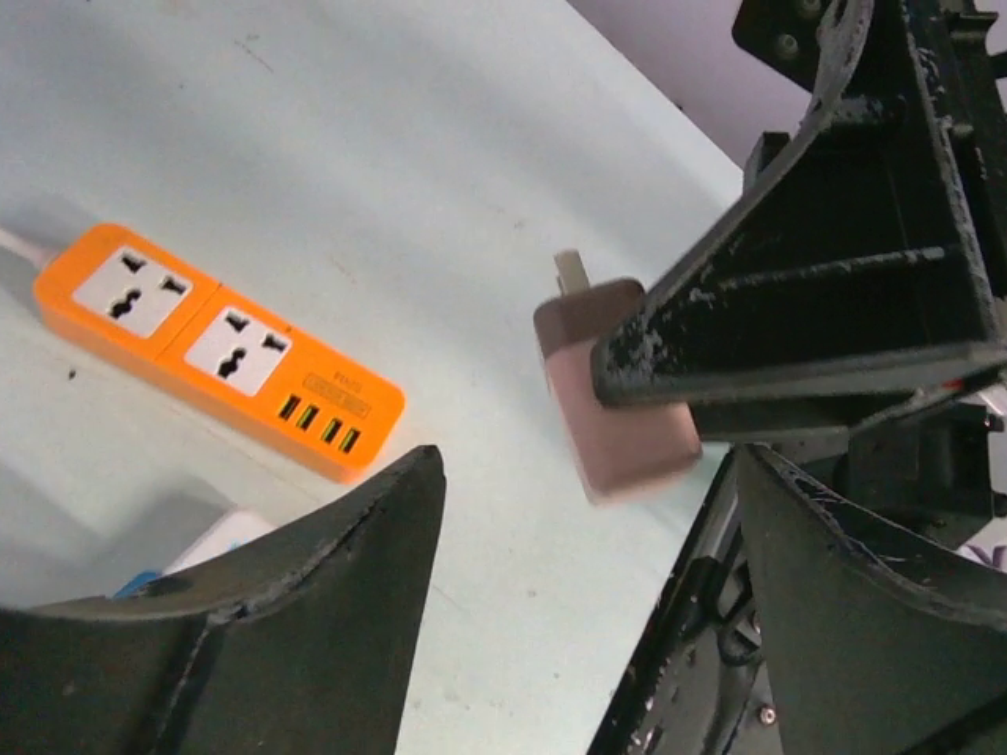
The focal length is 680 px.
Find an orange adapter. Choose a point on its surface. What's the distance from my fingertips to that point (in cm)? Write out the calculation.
Where the fingertips would meet: pixel (590, 459), depth ≈ 14.9 cm
Orange adapter: pixel (153, 315), depth ≈ 29.7 cm
Forward = object depth - fingertip depth = 29.7 - 14.9 = 14.8 cm
Right of the fingertips ≈ -19.6 cm
Down from the fingertips ≈ -4.6 cm
Total distance = √(forward² + right² + down²) = √(14.8² + (-19.6)² + (-4.6)²) = 25.0 cm
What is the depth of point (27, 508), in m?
0.278
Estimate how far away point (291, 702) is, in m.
0.071
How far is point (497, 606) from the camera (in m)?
0.362
